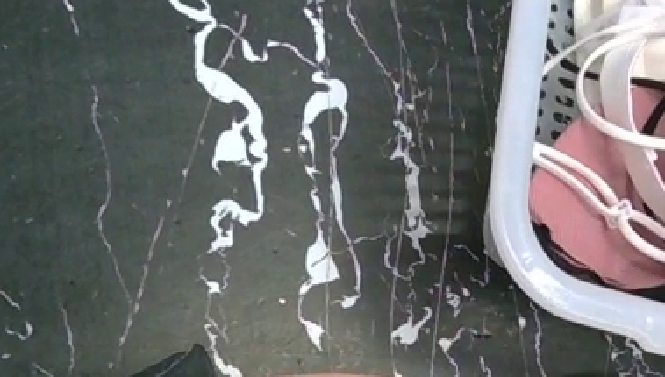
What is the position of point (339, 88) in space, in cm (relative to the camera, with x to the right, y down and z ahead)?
(0.5, -4.4, 35.1)

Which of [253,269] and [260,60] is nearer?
[253,269]

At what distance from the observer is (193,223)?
1.058 feet

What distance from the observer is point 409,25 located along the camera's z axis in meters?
0.37

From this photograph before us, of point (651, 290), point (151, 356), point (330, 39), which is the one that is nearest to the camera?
point (151, 356)

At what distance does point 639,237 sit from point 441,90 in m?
0.12

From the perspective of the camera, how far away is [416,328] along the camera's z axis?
330 millimetres

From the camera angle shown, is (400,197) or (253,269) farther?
(400,197)

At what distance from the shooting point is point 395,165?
34.8 cm

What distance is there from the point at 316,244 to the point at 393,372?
65 millimetres

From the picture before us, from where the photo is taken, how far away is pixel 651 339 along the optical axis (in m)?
0.24

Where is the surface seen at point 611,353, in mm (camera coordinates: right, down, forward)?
(134, 79, 346)

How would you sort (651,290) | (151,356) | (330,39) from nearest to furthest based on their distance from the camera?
(151,356) < (651,290) < (330,39)

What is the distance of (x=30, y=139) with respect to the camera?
1.045 ft

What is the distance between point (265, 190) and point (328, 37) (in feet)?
0.26

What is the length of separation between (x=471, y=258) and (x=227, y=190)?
11.2 cm

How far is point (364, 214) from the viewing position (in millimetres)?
338

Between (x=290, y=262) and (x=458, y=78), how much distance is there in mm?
121

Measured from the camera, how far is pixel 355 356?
32.1cm

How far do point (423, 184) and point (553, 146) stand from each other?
2.40 inches

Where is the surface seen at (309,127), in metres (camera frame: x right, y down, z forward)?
(-0.009, -0.026, 0.344)

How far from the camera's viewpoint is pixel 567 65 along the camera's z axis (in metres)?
0.37

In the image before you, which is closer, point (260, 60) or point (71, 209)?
point (71, 209)
